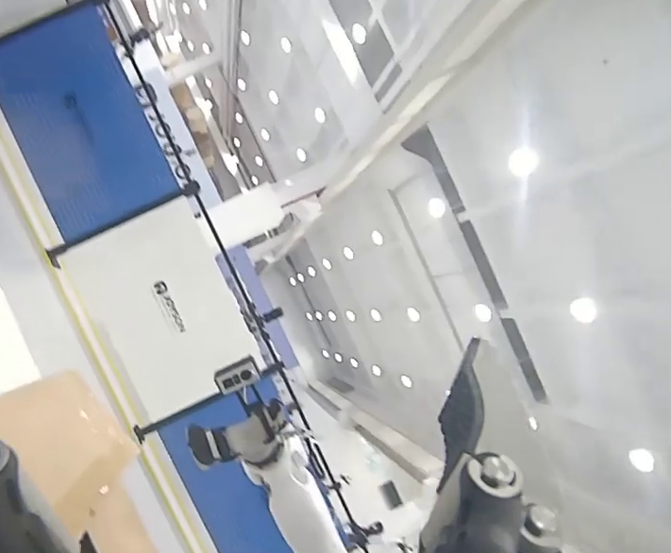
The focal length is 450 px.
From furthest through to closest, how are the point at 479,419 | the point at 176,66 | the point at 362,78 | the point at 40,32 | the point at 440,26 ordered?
the point at 176,66
the point at 362,78
the point at 440,26
the point at 40,32
the point at 479,419

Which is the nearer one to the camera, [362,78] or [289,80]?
[362,78]

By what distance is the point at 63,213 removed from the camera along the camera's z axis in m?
2.864

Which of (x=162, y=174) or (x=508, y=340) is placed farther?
(x=508, y=340)

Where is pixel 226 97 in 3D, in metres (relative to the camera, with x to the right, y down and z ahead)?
(-1.709, -2.807, 7.187)

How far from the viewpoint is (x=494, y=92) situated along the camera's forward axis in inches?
186.81

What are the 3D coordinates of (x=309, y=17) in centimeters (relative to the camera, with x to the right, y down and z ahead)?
(-31.7, -301.8, 557.0)

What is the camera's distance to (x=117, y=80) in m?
2.975

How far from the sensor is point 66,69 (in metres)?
2.915

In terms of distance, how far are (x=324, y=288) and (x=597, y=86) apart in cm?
454.7

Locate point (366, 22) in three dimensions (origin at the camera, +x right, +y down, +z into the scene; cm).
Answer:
(32.5, -277.7, 533.2)

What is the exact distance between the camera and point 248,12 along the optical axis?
641.3 centimetres

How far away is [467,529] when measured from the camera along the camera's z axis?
75 millimetres

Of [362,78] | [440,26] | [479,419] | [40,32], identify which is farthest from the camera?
[362,78]

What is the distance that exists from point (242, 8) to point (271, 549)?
6.653m

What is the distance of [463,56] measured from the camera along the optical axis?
464.2 cm

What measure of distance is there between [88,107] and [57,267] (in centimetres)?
111.3

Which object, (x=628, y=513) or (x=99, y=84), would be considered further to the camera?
(x=628, y=513)

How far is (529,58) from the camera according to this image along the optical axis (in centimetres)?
439.0

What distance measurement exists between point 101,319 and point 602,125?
165.40 inches

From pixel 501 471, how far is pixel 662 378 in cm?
517.9

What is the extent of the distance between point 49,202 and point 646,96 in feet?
14.469

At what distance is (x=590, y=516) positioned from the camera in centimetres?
528.9
